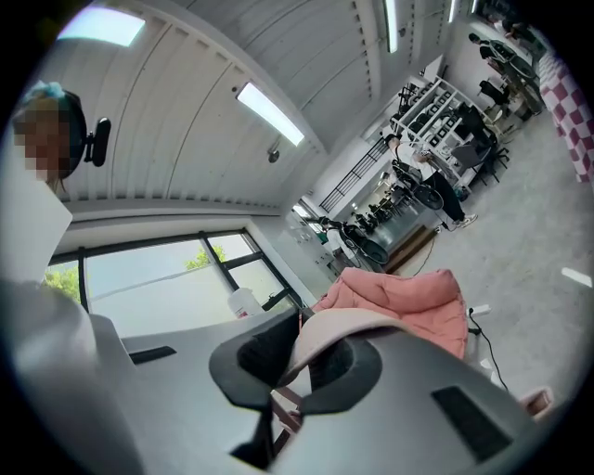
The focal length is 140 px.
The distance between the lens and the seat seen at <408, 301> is 2.1 feet.
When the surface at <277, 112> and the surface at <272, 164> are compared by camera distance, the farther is the surface at <272, 164>.
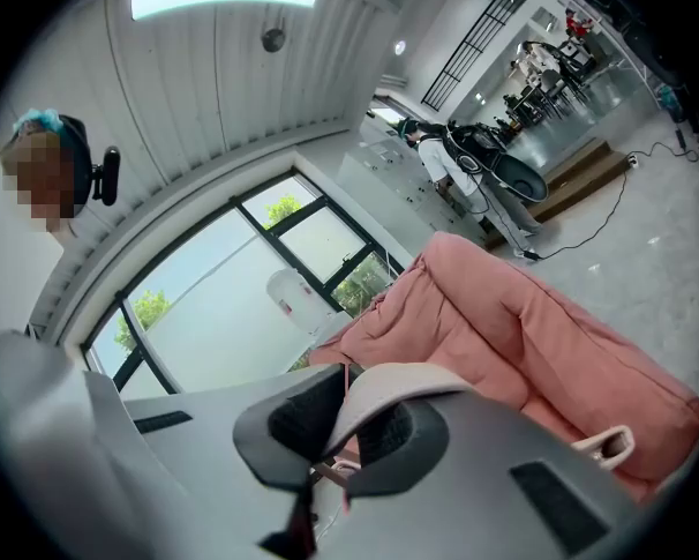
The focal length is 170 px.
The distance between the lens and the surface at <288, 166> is 7.0 feet.
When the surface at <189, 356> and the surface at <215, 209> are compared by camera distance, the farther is the surface at <215, 209>.
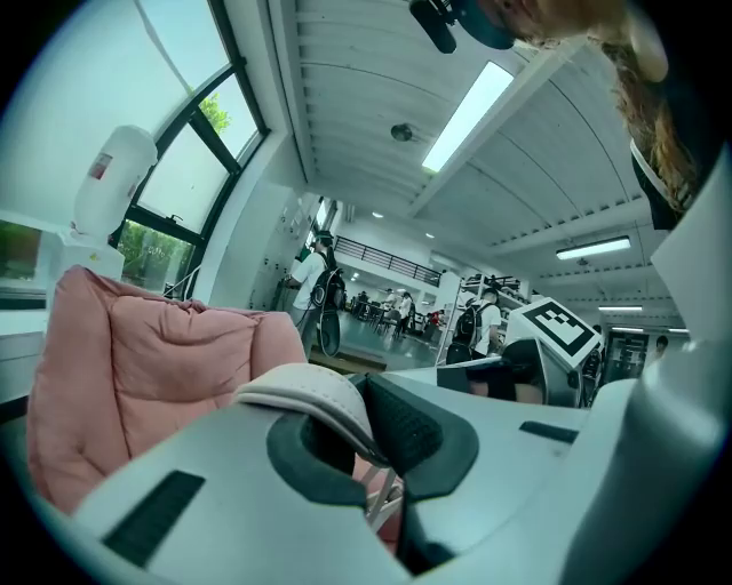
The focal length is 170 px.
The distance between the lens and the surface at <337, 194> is 9.6 feet.
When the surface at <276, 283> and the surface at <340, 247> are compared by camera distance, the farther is the surface at <340, 247>.
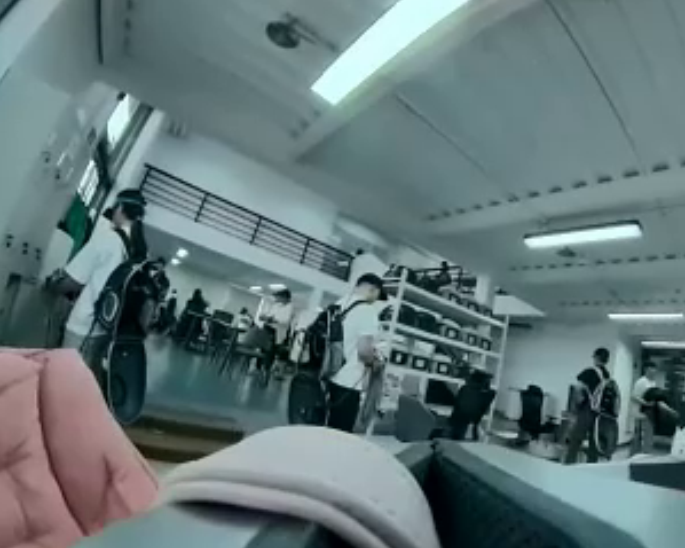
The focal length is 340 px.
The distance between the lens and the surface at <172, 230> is 19.2 feet.
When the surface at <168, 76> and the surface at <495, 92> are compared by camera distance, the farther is the surface at <168, 76>.
